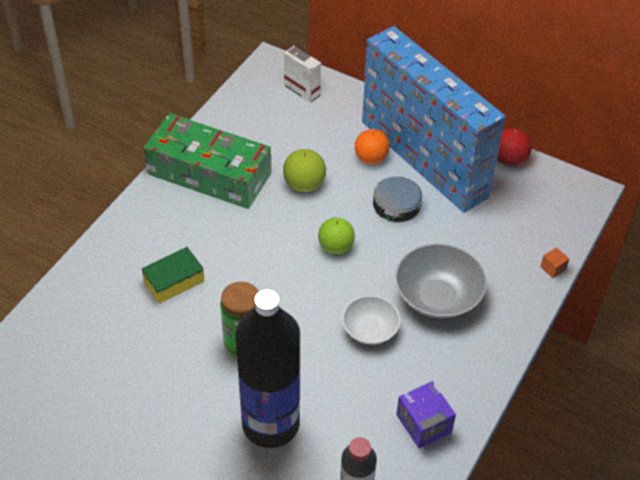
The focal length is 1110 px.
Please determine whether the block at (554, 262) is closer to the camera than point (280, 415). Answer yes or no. No
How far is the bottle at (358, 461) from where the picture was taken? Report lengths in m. 1.53
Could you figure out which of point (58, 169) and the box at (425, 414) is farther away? point (58, 169)
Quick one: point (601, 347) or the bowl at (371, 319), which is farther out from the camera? point (601, 347)
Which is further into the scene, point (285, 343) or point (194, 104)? point (194, 104)
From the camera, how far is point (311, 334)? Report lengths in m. 1.77
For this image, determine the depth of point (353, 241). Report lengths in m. 1.86
